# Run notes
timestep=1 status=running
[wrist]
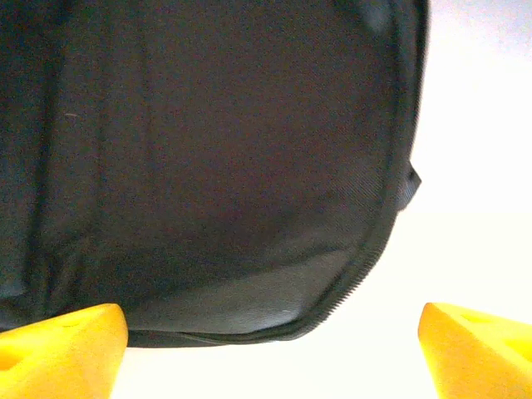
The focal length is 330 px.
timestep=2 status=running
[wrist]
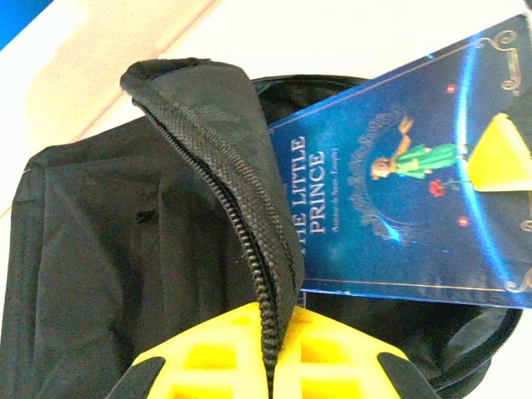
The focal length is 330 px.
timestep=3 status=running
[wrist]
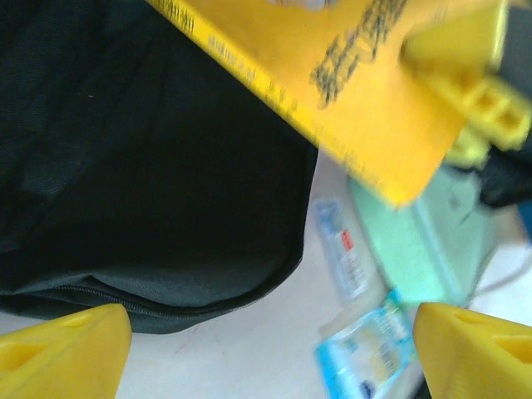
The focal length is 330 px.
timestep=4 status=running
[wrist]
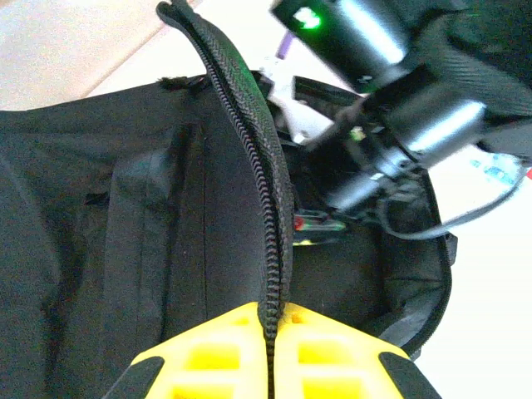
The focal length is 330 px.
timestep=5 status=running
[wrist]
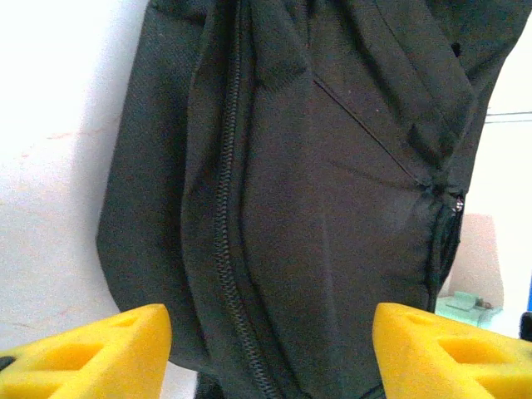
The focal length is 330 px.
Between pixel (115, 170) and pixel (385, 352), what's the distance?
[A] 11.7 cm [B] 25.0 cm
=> A
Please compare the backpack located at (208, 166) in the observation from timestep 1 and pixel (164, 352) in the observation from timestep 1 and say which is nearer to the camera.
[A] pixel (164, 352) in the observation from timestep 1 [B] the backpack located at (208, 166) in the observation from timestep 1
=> B
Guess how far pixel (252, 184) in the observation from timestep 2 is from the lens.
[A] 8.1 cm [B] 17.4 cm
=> A
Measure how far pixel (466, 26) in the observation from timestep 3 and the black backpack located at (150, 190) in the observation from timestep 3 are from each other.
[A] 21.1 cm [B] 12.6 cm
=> A
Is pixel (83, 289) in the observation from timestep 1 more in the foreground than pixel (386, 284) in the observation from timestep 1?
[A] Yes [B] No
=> A
